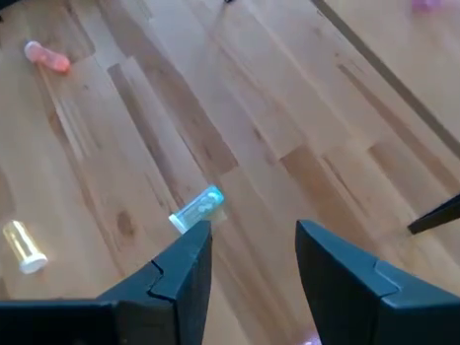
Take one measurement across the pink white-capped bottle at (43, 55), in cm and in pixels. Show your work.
Actual size ~ 7.1 cm
Edge pixels: (25, 47), (68, 68)
Size in pixels = sqrt((68 - 25)**2 + (68 - 47)**2) = 48 px
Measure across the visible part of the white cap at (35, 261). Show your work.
Actual size ~ 3.1 cm
Edge pixels: (20, 270), (45, 257)
Size in pixels = sqrt((45 - 20)**2 + (270 - 257)**2) = 28 px
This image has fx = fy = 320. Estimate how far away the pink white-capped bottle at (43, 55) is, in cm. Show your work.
Distance = focal length * actual size / size in pixels = 320 * 7.1 / 48 = 47.3 cm
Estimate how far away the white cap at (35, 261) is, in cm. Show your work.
Distance = focal length * actual size / size in pixels = 320 * 3.1 / 28 = 35.4 cm
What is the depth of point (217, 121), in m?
0.410
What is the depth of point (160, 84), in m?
0.439
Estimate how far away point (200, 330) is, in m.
0.084
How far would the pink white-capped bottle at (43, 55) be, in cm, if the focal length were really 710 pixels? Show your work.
Distance = focal length * actual size / size in pixels = 710 * 7.1 / 48 = 105.0 cm
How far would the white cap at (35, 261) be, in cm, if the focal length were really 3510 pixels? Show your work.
Distance = focal length * actual size / size in pixels = 3510 * 3.1 / 28 = 388.6 cm
